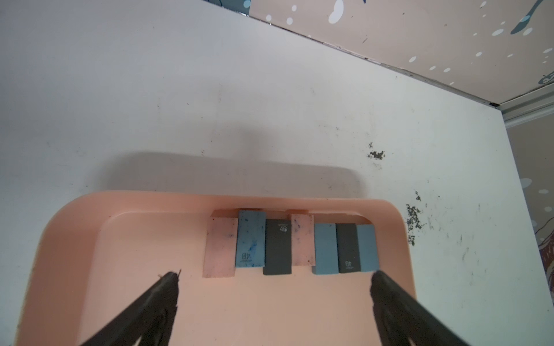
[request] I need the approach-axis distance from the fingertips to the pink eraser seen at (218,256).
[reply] 5.0 cm
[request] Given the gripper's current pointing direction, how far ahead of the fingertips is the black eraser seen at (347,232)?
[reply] 9.2 cm
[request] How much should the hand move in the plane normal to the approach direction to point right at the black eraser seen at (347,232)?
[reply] Right 7.3 cm, down 5.5 cm
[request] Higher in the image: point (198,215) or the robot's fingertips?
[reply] Point (198,215)
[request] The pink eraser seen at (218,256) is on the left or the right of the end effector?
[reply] Left
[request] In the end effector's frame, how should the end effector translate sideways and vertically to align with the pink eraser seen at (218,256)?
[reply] Left 4.8 cm, down 4.1 cm
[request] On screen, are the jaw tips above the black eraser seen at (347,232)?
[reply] No
